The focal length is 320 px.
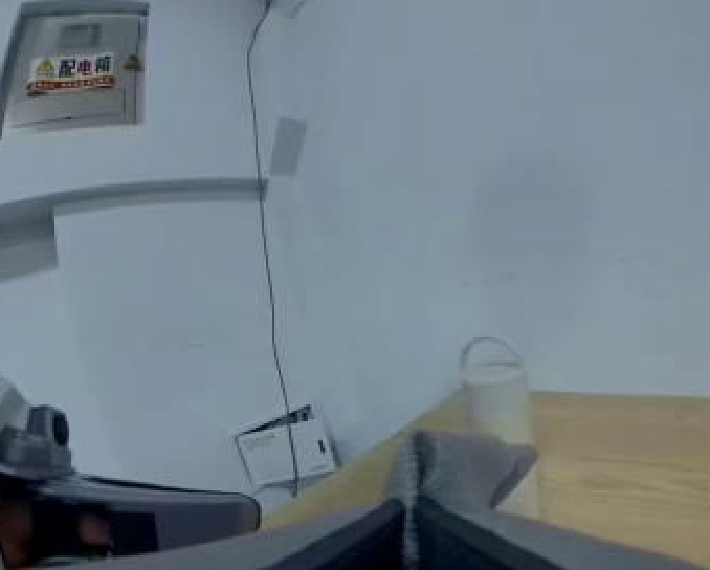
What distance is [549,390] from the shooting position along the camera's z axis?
0.536m

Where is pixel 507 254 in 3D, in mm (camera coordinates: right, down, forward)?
(300, -68, 586)

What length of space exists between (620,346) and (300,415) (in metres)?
0.997

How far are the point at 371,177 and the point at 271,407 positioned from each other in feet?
2.588

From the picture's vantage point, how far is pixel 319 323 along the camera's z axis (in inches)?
43.81

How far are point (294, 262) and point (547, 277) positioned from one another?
2.797ft

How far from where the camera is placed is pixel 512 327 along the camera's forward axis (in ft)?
1.945

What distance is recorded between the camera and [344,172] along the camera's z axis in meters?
0.943

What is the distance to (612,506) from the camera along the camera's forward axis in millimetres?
207

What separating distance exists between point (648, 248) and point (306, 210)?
0.986 m

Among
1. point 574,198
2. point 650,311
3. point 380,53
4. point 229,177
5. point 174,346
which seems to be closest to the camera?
point 650,311

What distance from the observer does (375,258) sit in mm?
887

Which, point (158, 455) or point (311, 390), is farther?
point (311, 390)

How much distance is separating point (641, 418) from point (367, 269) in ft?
2.454

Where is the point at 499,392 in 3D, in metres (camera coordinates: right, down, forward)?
(0.115, 0.084, 0.224)

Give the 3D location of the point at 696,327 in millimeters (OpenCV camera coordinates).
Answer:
(531, 41, 324)

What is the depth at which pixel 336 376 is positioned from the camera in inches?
43.27

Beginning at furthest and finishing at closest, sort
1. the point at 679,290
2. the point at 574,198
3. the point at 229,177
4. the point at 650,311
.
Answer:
the point at 229,177
the point at 574,198
the point at 650,311
the point at 679,290

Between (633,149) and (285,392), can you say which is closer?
(633,149)

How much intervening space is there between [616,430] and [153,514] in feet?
1.744

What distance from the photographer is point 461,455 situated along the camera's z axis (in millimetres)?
107

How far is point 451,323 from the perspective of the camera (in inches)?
28.18

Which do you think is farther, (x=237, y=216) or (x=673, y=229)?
(x=237, y=216)
